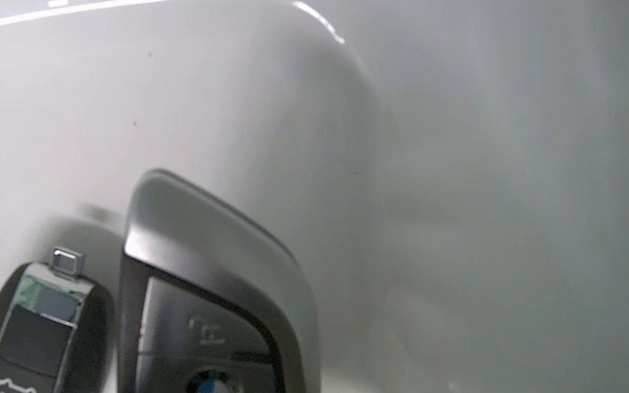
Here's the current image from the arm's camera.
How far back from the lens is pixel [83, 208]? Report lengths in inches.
3.9 inches
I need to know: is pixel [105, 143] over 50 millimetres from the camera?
yep
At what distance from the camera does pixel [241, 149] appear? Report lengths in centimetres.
10.5 centimetres
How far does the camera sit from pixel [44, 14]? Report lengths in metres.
0.095 metres
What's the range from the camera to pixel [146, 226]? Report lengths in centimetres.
7.3 centimetres
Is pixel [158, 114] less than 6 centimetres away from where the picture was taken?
nope
